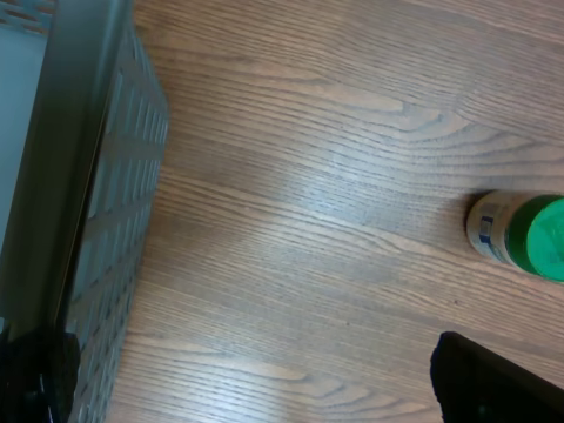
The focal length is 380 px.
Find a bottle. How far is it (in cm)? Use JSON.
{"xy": [545, 233], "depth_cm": 28.5}
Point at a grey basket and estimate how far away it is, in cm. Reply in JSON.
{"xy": [35, 260], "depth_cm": 10.0}
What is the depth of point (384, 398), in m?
0.395
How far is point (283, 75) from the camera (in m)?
0.356
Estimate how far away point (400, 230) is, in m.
0.373
